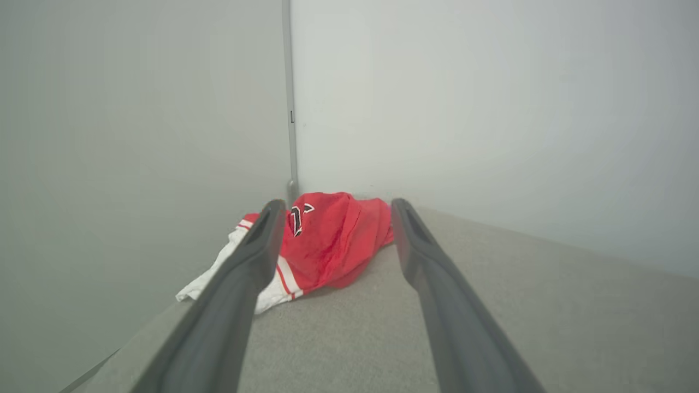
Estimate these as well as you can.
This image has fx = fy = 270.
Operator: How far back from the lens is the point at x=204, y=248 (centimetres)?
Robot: approx. 64.8 cm
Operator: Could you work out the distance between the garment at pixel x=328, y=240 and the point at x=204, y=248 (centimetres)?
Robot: approx. 48.1 cm
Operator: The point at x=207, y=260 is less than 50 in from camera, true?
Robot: yes
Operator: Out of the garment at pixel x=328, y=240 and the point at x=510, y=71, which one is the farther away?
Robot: the point at x=510, y=71
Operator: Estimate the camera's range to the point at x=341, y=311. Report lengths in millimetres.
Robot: approx. 280 mm
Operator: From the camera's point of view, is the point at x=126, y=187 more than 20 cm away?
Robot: yes
